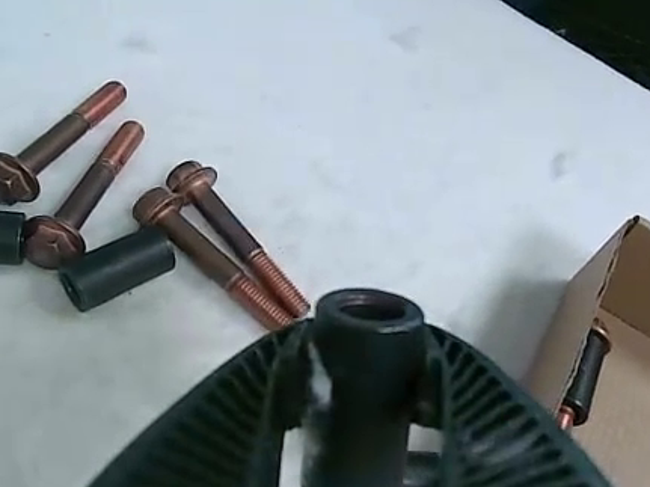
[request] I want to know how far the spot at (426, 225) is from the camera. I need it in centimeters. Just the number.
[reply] 31.3
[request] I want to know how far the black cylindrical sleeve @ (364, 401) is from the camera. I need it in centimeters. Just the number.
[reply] 12.2
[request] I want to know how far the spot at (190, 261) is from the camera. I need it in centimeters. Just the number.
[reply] 26.7
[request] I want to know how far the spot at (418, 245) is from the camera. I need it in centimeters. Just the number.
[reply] 30.4
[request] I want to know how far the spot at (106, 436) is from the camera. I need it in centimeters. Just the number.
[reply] 22.2
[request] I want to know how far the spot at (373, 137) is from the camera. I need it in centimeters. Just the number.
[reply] 34.1
